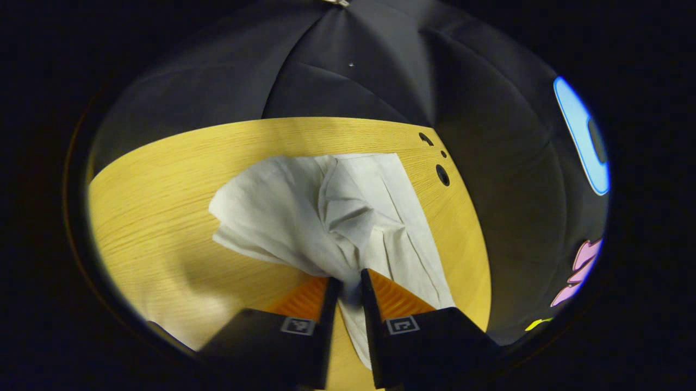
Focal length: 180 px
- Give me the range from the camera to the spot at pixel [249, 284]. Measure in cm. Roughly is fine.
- 9 centimeters
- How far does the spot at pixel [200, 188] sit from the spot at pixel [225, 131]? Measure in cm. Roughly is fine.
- 7 centimeters
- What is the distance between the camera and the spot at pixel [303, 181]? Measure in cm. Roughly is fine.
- 14 centimeters
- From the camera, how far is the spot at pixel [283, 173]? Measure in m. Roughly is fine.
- 0.13 meters
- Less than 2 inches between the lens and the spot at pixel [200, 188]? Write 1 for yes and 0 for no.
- 0
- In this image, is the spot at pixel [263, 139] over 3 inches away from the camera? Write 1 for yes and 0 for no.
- 1
